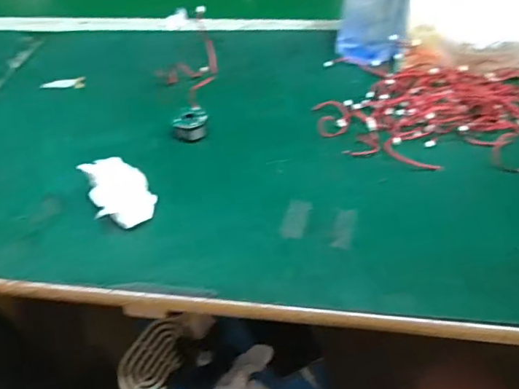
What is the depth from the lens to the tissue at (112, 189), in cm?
38.3
